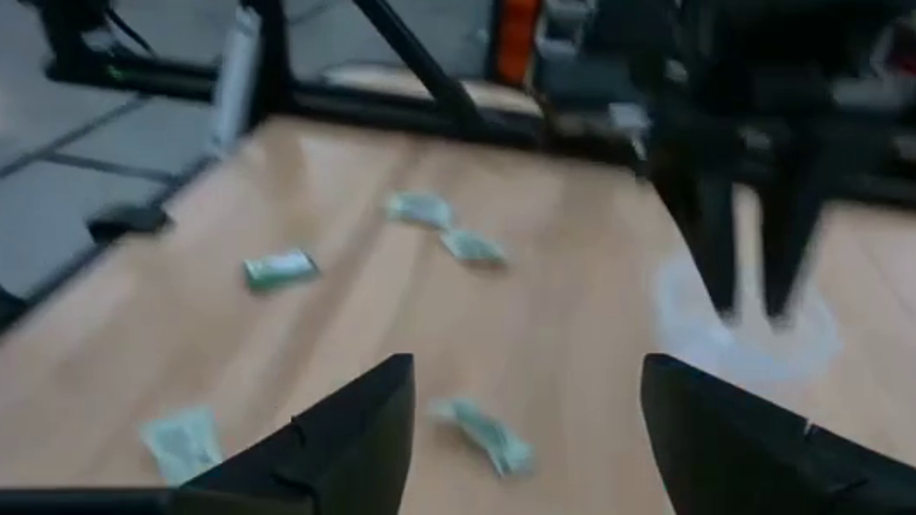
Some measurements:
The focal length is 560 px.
Operator: How much more forward travel do the fingers need to be level with the packet @ (484, 431)? (Unit: mm) Leave out the unit.
Robot: 159
Operator: sideways + vertical offset from gripper axis to the packet @ (484, 431)
(Unit: mm)
Robot: 4 to the left; 128 down
